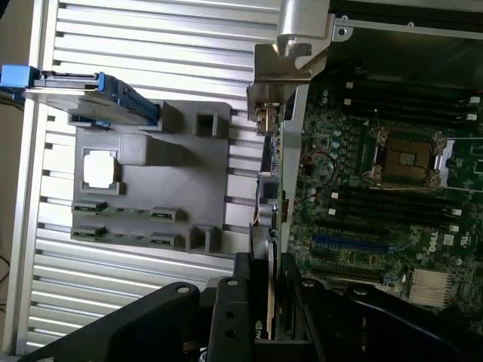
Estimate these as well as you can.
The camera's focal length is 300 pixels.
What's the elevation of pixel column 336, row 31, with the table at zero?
around 0.169m

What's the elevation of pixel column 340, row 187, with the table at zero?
around 0.023m

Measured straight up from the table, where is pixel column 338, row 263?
around 0.019m

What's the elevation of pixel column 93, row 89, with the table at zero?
around 0.161m

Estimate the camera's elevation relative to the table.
around 0.409m

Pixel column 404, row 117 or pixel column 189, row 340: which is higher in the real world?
pixel column 189, row 340

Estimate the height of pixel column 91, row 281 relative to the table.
around 0.000m

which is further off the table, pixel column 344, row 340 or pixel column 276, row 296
pixel column 344, row 340

